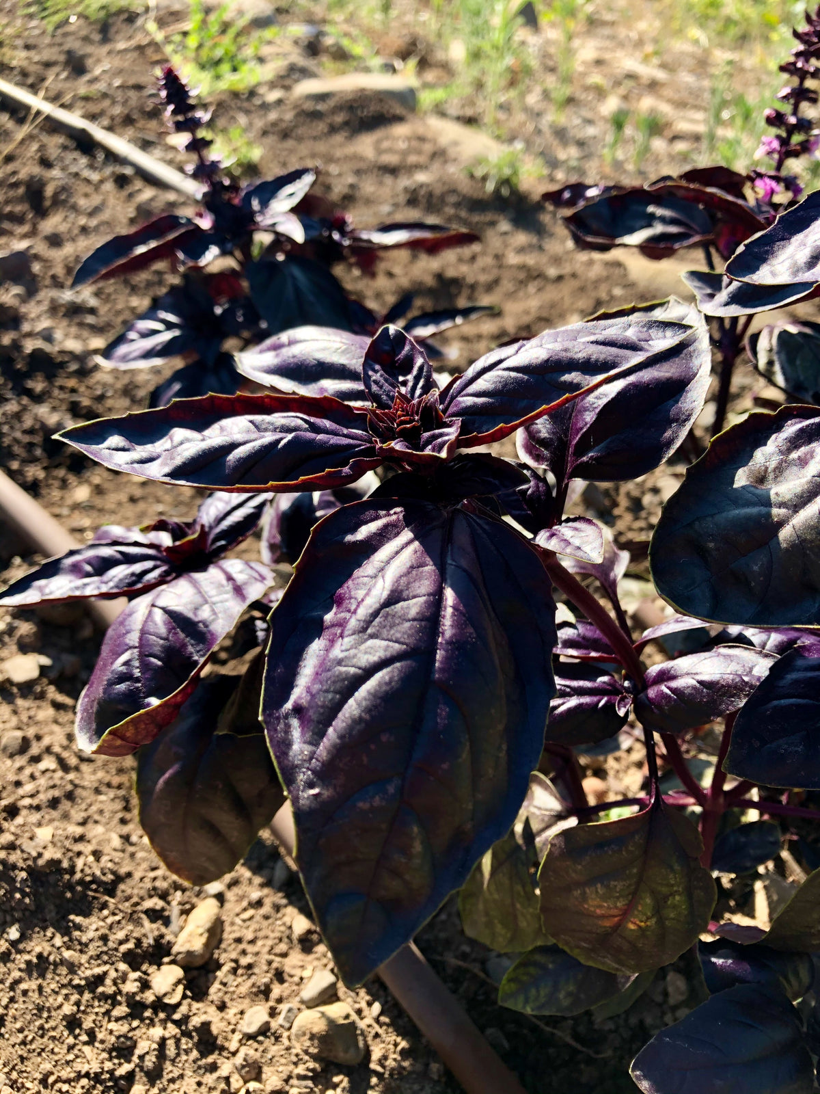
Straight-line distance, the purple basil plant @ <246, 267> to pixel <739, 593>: 9.9 inches.
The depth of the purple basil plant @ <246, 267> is 19.3 inches.
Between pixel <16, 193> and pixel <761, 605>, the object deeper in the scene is pixel <16, 193>.
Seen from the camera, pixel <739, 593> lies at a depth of 12.5 inches.
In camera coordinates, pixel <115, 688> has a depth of 14.2 inches.
